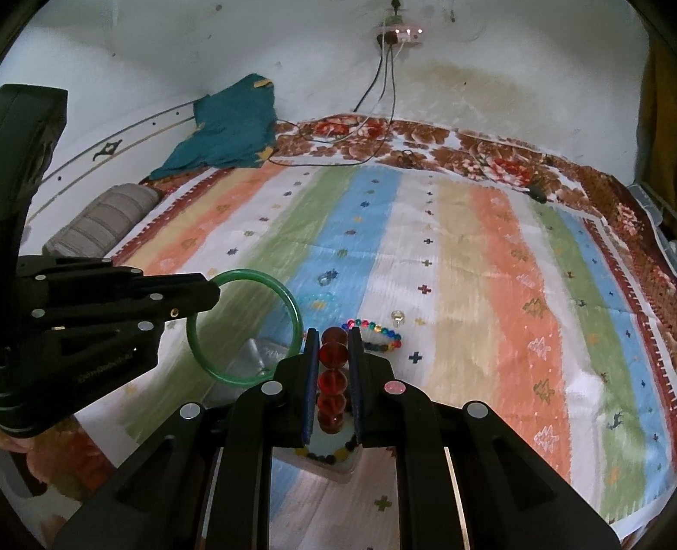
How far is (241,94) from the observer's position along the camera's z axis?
3.027ft

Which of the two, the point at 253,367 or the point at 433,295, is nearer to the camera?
the point at 253,367

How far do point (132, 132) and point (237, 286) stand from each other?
3.170ft

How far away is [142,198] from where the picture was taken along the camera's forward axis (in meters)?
0.61

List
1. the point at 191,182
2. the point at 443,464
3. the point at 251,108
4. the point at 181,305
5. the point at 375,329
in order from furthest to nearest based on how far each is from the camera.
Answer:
the point at 251,108 → the point at 191,182 → the point at 375,329 → the point at 181,305 → the point at 443,464

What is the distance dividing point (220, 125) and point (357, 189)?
2.141ft

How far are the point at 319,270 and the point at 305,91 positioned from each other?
929 mm

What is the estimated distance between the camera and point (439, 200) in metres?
0.59

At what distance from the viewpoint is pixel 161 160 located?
0.89 m

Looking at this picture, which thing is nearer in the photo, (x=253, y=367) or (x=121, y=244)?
(x=253, y=367)

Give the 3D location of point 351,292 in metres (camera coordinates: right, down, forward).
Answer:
(0.019, 0.026, 0.386)

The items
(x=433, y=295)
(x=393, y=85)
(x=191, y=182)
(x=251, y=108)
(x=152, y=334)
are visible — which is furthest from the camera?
(x=251, y=108)

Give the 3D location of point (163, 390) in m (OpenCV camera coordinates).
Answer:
(-0.218, 0.144, 0.255)

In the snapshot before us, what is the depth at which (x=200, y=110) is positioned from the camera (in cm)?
96.9

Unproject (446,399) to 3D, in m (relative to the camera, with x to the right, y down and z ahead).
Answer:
(0.121, 0.139, 0.258)

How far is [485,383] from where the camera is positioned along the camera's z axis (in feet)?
0.88

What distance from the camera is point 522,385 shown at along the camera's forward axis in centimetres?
25.6

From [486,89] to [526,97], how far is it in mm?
171

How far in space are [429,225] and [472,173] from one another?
0.37 meters

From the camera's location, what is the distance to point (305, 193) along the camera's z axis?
621 millimetres

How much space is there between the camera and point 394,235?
48.4 centimetres

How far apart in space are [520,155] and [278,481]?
3.674 ft

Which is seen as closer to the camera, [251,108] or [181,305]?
[181,305]
